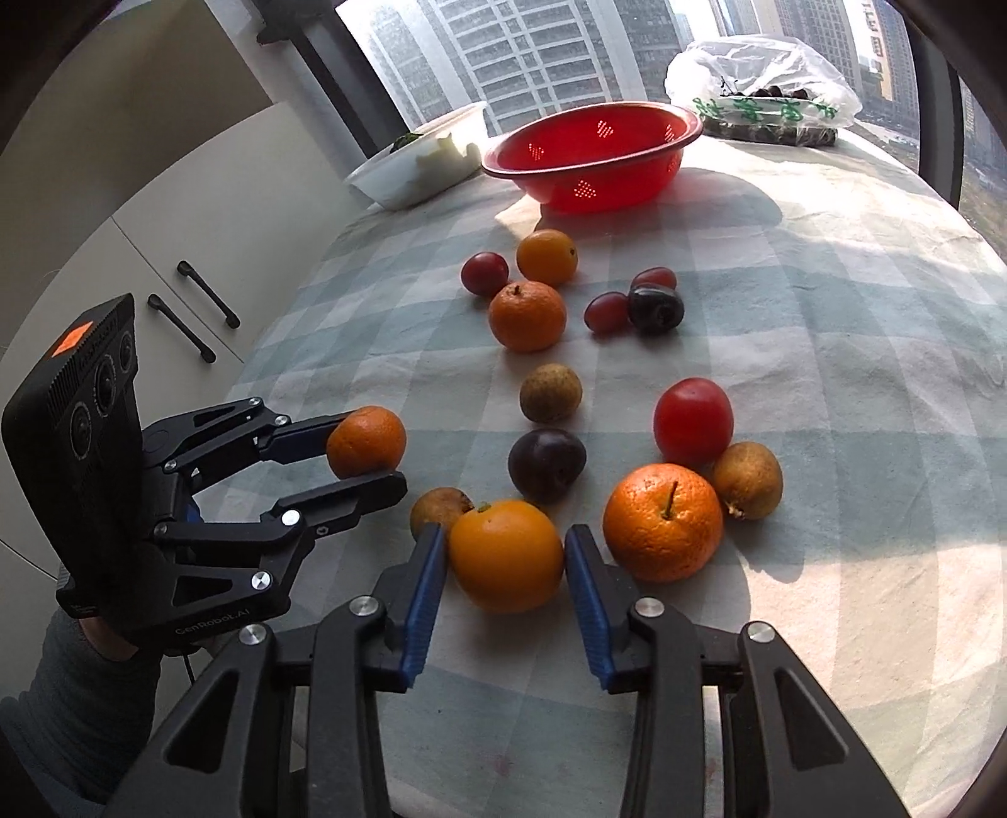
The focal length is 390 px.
Q1. Facing the camera, which way do I nudge the colander so it gets nearer the mandarin at x=367, y=441, my left or right?
(A) left
(B) right
A1. (B) right

Q2. To drag the colander away from the mandarin at x=367, y=441, should I pull it rightward in the picture?
(A) no
(B) yes
A2. (B) yes

Q3. If the arm drove the camera straight at either of the longan or the colander at the same speed, which would leave more time to stop before impact?
(A) the colander
(B) the longan
A3. (A) the colander

Q4. Suppose the picture is drawn on a screen starting at its top row. Which shows up first, the smooth orange at x=505, y=555 or the colander?
(A) the colander
(B) the smooth orange
A4. (A) the colander

Q5. Flicking between left and right images of a stereo camera here, which would appear to jump less: the smooth orange at x=505, y=555 or the colander?
(A) the smooth orange
(B) the colander
A5. (B) the colander

